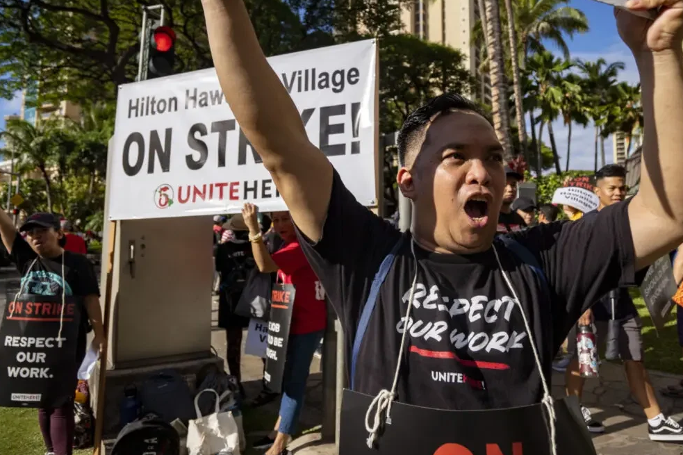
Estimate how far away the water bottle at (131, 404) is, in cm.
409.8
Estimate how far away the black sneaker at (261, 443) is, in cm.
415.6
